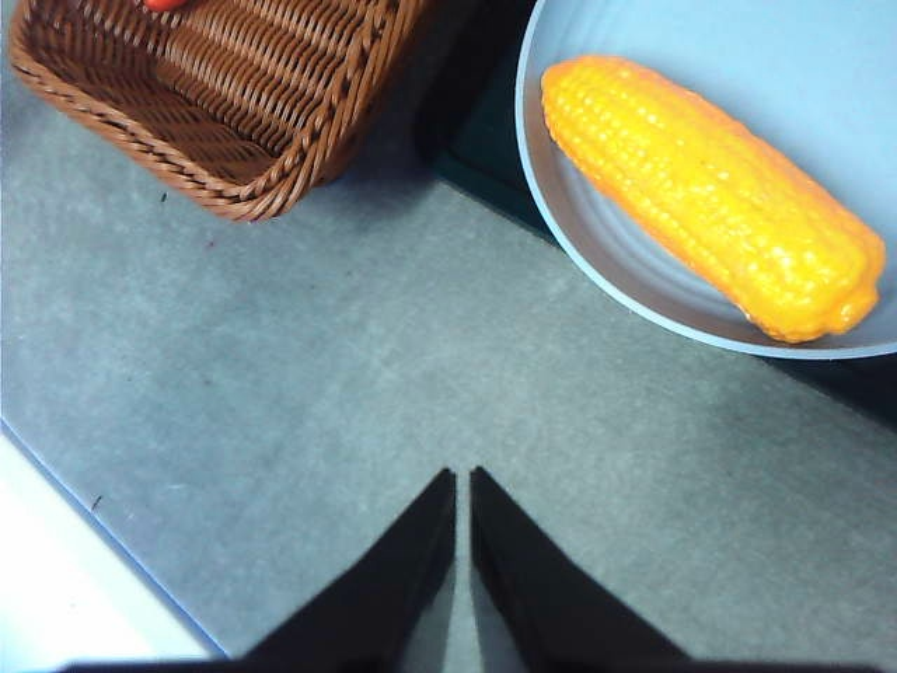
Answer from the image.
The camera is 25.0 centimeters above the work surface.
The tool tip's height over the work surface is 13.0 centimeters.
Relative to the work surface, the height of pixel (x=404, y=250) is 0.0 centimeters.
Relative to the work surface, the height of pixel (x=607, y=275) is 2.2 centimeters.
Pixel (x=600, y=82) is 3.9 centimeters above the work surface.
